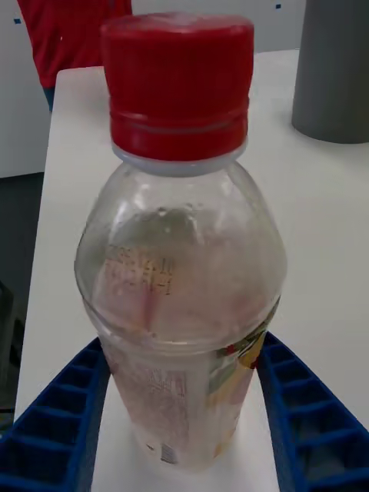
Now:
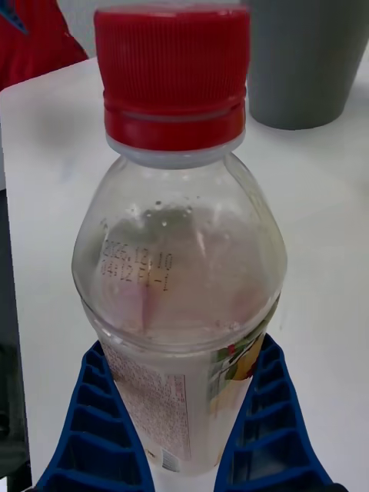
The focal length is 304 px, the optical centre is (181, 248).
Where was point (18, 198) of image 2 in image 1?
[61, 143]
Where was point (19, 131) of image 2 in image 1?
[74, 97]
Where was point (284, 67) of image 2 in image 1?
[337, 78]
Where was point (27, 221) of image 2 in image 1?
[65, 161]
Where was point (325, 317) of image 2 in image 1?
[345, 287]
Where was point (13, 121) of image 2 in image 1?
[69, 90]
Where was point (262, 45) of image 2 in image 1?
[321, 55]
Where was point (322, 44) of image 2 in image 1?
out of view
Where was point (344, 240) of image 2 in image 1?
out of view
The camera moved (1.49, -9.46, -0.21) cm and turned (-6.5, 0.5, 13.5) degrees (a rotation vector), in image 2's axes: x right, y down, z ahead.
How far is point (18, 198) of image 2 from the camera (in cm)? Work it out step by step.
In image 1: (61, 143)
Lens distortion: small
With the camera's turn undone = (61, 143) rotated by (6.5, -0.5, -13.5) degrees = (26, 136)
Disparity in y = 136 − 198 = -62 px
Pixels from centre = 136 − 248 = -112 px
Depth = (focal length × move down − pixels from centre × move ahead) / disparity = (304 × (-9.46) − (-112) × (-0.21)) / (-62) = (-2875.84 − 23.52) / (-62) = -2899.36 / (-62) = 46.8 cm
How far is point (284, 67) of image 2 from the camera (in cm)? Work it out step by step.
In image 1: (337, 78)
Lens distortion: small
With the camera's turn undone = (337, 78) rotated by (6.5, -0.5, -13.5) degrees = (295, -5)
Disparity in y = -5 − 67 = -72 px
Pixels from centre = -5 − 248 = -253 px
Depth = (focal length × move down − pixels from centre × move ahead) / disparity = (304 × (-9.46) − (-253) × (-0.21)) / (-72) = (-2875.84 − 53.13) / (-72) = -2928.97 / (-72) = 40.7 cm
